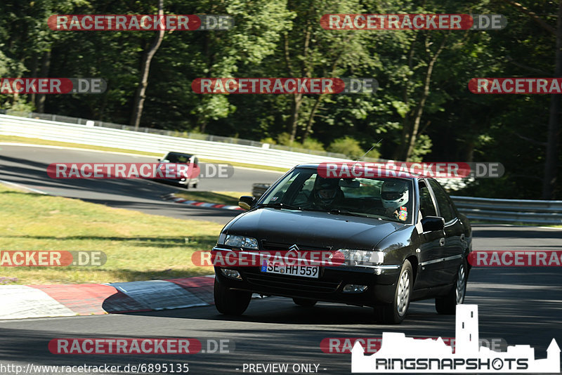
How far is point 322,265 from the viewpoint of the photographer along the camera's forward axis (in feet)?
49.2

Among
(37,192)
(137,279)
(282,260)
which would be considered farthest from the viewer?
(37,192)

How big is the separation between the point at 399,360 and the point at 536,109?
52713 mm

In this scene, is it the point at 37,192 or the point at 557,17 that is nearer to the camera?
the point at 37,192

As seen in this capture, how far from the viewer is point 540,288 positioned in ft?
78.5

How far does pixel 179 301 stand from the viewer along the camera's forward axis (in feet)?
60.3

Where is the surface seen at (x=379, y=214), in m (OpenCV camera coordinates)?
(1.01, 0.28, 16.77)

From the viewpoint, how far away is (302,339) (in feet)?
45.3

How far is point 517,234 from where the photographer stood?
4087 centimetres

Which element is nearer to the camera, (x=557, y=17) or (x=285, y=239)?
(x=285, y=239)

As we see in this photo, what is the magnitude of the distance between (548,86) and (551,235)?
20.0 meters

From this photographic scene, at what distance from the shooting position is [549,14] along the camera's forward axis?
201ft

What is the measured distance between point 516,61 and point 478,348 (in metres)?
53.5

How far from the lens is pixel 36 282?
18.7 m

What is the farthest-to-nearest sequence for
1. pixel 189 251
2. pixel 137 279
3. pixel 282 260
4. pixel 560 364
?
pixel 189 251, pixel 137 279, pixel 282 260, pixel 560 364

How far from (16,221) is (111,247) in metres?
5.17

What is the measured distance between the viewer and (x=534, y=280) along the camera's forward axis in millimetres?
25906

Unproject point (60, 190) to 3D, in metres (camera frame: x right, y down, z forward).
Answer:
(-6.34, 0.09, 46.94)

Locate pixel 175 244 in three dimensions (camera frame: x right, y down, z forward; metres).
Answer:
(-1.87, 1.01, 28.80)

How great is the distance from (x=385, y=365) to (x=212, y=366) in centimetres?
128

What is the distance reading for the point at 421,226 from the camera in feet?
56.2

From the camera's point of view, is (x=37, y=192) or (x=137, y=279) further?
(x=37, y=192)

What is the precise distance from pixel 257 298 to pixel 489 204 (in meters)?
31.9
